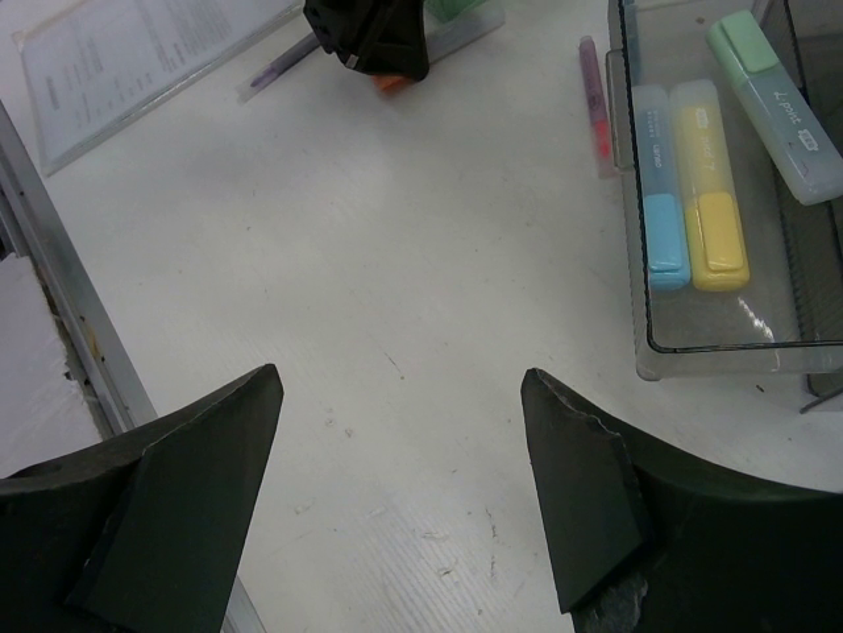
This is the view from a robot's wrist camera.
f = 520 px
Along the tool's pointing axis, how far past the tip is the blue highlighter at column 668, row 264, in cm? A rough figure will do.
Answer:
9 centimetres or so.
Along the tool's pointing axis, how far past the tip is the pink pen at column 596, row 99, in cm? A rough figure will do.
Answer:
27 centimetres or so.
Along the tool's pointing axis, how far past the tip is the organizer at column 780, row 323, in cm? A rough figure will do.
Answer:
10 centimetres or so.
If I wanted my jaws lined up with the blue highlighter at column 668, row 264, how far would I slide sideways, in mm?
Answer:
Roughly 119 millimetres to the right for the blue highlighter at column 668, row 264.
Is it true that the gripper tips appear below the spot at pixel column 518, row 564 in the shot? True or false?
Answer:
False.
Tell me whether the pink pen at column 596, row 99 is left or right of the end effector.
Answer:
My answer: right.
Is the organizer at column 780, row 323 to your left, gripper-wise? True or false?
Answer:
False.
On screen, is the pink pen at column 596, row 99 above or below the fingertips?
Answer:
In the frame, the pink pen at column 596, row 99 is above the fingertips.
